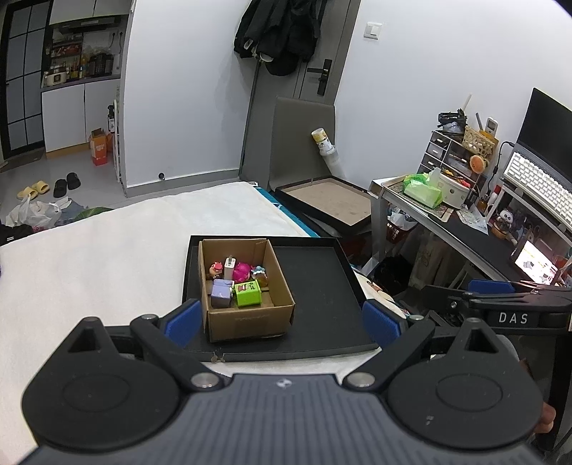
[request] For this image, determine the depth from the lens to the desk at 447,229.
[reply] 55.4 centimetres.
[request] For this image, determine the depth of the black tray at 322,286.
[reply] 65.6 centimetres.
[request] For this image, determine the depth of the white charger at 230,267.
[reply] 56.9 centimetres.
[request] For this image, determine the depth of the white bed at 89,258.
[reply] 56.1 centimetres.
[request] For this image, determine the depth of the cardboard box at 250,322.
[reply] 44.4 centimetres.
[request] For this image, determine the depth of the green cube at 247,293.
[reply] 52.3 centimetres.
